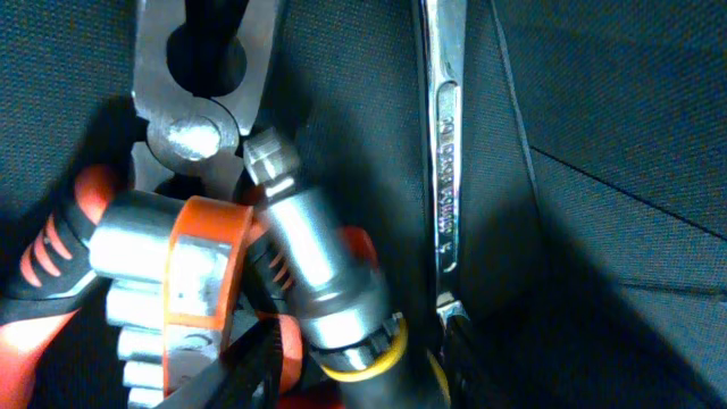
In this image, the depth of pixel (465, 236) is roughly 5.1 in.
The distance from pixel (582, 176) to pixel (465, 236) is 1.7 in.
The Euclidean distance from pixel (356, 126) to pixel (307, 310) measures 1.9 in.
